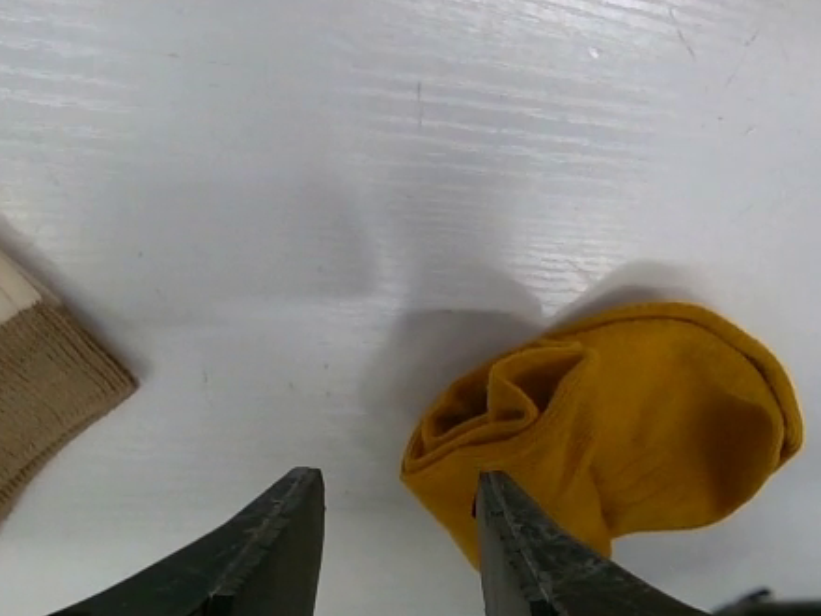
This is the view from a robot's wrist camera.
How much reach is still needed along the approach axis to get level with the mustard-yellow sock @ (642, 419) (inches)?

approx. 2.0 inches

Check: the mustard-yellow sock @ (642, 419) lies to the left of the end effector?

no

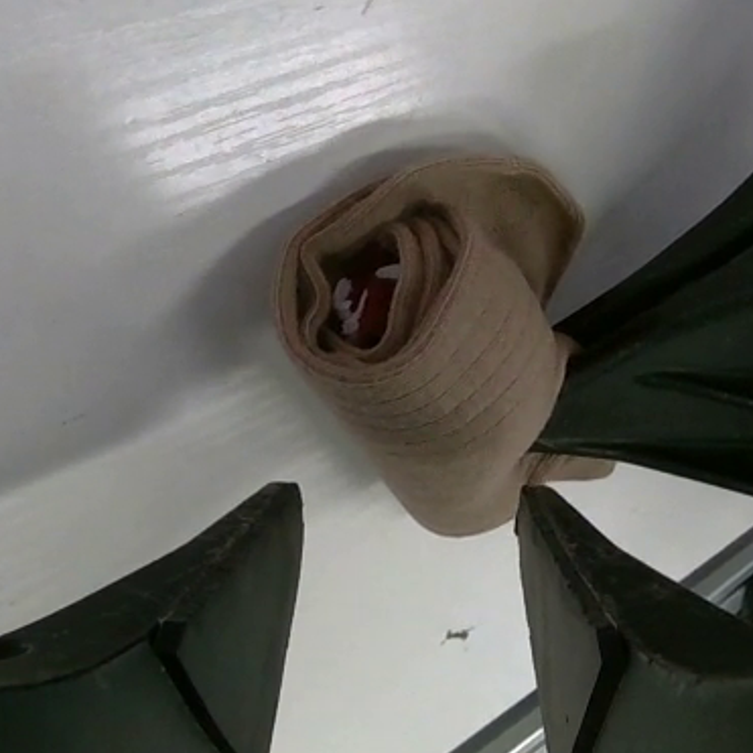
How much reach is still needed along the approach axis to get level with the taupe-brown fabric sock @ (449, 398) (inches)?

approx. 0.7 inches

